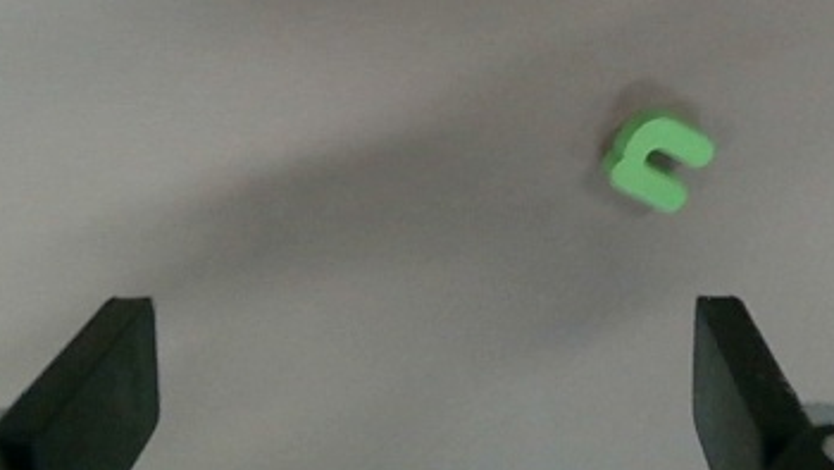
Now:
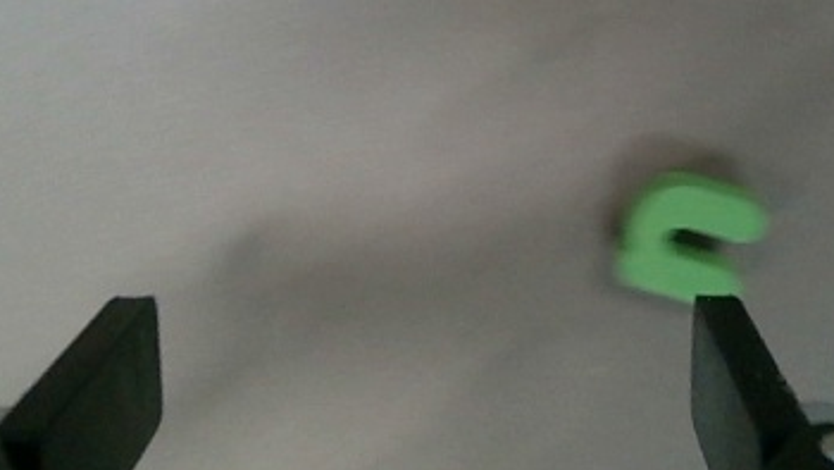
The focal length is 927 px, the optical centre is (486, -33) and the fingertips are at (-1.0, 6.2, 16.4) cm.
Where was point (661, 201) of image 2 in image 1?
[647, 128]
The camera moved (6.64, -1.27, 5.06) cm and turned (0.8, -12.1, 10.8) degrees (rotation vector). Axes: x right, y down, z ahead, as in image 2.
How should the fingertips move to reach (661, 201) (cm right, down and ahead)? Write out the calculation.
Same point in image 1: (647, 128)
Lens distortion: small
Without the rotation = (647, 128) rotated by (-0.8, 12.1, -10.8) degrees = (891, 98)
Parallax in x = 891 - 661 = 230 px
Pixels from centre = 891 - 486 = 405 px
Depth = (focal length * move right - pixels from centre * move ahead) / parallax = (927 * 6.64 - 405 * 5.06) / 230 = (6155.28 - 2049.3) / 230 = 4105.98 / 230 = 17.9 cm
Right of the camera = (x - centre x) * depth / focal length = (661 - 486) * 17.9 / 927 = 3.4 cm
Down from the camera = (y - centre y) * depth / focal length = (201 - (-33)) * 17.9 / 927 = 4.5 cm
From the fingertips = (right, down, depth) - fingertips = (3.4, 4.5, 17.9) - (-1.0, 6.2, 16.4) = (4.4, -1.7, 1.5) cm
Would closing now pinch that exact spot? no
